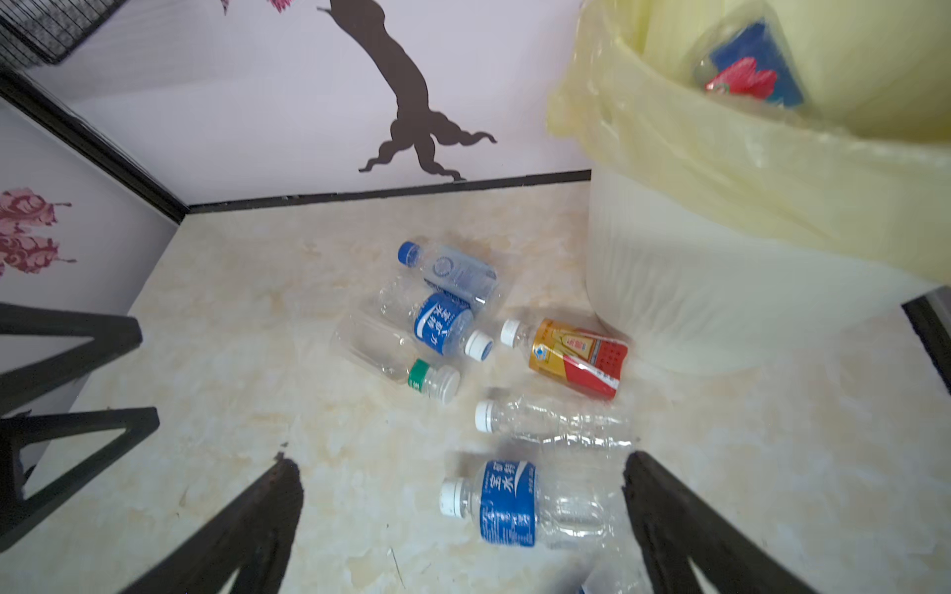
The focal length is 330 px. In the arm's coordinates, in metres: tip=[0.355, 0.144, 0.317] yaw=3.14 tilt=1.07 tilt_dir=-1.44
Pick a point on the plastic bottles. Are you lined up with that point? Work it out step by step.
Plastic bottles: pixel (506, 503)
Where the gripper would land if it went straight down: (522, 501)
Offset right in the picture ≈ -0.014 m
Offset up in the picture ≈ -0.002 m
Picture right, in the arm's axes = (cos(yaw), sin(yaw)) = (cos(3.14), sin(3.14)) = (-1.000, 0.002)
Picture up, in the arm's axes = (-sin(yaw), cos(yaw)) = (-0.002, -1.000)
Move = offset right × picture right + offset up × picture up = -0.014 × (-1.000, 0.002) + (-0.002) × (-0.002, -1.000) = (0.014, 0.002) m
Target = tip + move = (0.355, 0.144) + (0.014, 0.002) = (0.369, 0.146) m
Distance to move = √(0.014² + 0.002²) = 0.014 m
Lined up (within 0.02 m)? 0.014 < 0.02, so yes
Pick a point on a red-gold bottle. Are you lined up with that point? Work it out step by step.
Red-gold bottle: pixel (570, 357)
Where the gripper would land if it went straight down: (522, 501)
Offset right in the picture ≈ 0.062 m
Offset up in the picture ≈ 0.116 m
Picture right, in the arm's axes = (cos(yaw), sin(yaw)) = (cos(3.14), sin(3.14)) = (-1.000, 0.002)
Picture up, in the arm's axes = (-sin(yaw), cos(yaw)) = (-0.002, -1.000)
Move = offset right × picture right + offset up × picture up = 0.062 × (-1.000, 0.002) + 0.116 × (-0.002, -1.000) = (-0.062, -0.116) m
Target = tip + move = (0.355, 0.144) + (-0.062, -0.116) = (0.293, 0.028) m
Distance to move = √((-0.062)² + (-0.116)²) = 0.132 m
Lined up (within 0.02 m)? 0.132 ≥ 0.02, so no
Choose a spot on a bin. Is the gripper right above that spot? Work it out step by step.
Bin: pixel (694, 288)
Where the gripper would land if it went straight down: (522, 501)
Offset right in the picture ≈ 0.138 m
Offset up in the picture ≈ 0.110 m
Picture right, in the arm's axes = (cos(yaw), sin(yaw)) = (cos(3.14), sin(3.14)) = (-1.000, 0.002)
Picture up, in the arm's axes = (-sin(yaw), cos(yaw)) = (-0.002, -1.000)
Move = offset right × picture right + offset up × picture up = 0.138 × (-1.000, 0.002) + 0.110 × (-0.002, -1.000) = (-0.138, -0.110) m
Target = tip + move = (0.355, 0.144) + (-0.138, -0.110) = (0.217, 0.034) m
Distance to move = √((-0.138)² + (-0.110)²) = 0.176 m
Lined up (within 0.02 m)? 0.176 ≥ 0.02, so no
